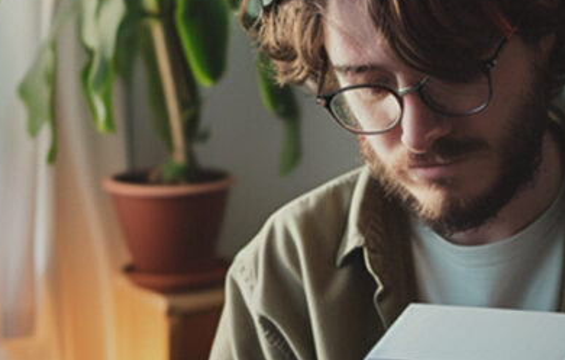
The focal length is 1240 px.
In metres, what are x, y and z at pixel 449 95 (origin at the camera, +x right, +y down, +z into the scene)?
(0.16, -0.08, 1.17)

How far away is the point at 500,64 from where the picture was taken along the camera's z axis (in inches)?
48.0

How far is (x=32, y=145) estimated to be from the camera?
2.21 meters

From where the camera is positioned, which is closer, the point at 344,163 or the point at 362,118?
the point at 362,118

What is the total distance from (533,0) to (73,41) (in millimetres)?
1306

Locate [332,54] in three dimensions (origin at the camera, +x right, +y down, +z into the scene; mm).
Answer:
(50, -125, 1227)

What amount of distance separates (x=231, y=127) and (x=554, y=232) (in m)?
1.55

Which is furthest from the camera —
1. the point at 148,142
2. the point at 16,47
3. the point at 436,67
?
the point at 148,142

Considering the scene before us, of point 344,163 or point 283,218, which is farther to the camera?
point 344,163

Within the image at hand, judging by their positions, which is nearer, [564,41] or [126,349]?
[564,41]

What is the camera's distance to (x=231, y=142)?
2.80 meters

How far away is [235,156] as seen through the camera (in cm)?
280

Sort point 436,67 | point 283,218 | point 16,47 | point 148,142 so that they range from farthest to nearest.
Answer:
point 148,142, point 16,47, point 283,218, point 436,67

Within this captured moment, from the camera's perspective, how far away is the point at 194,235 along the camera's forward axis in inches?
92.0

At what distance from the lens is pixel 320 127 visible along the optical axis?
2757 millimetres

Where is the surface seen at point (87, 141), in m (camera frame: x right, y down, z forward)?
(-0.39, -0.08, 2.45)

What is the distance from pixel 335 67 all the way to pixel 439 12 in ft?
0.45

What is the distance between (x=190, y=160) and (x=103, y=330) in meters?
0.43

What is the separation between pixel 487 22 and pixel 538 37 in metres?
0.11

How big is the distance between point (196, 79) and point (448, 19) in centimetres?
125

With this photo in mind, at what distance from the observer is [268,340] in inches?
51.9

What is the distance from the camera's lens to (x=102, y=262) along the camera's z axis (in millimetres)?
2506

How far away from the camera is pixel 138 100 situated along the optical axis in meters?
2.68
